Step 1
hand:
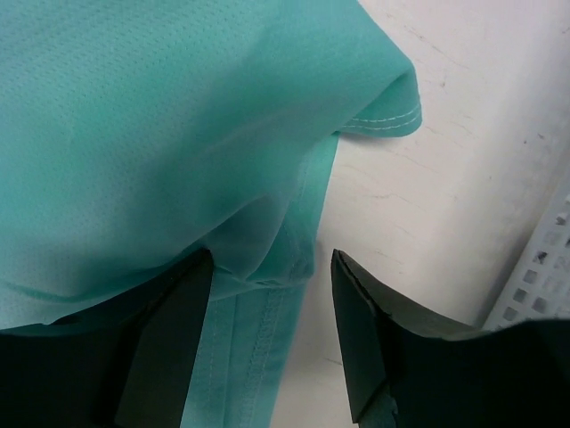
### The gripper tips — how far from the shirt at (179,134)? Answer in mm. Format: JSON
{"result_mm": 72}

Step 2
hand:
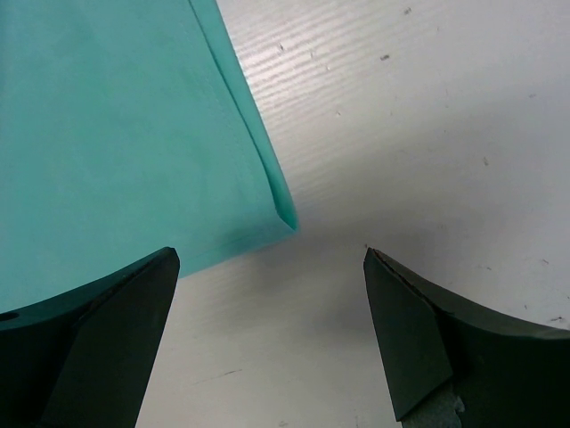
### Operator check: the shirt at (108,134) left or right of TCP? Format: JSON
{"result": "left"}

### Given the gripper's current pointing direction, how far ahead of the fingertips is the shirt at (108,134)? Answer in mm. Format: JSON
{"result_mm": 78}

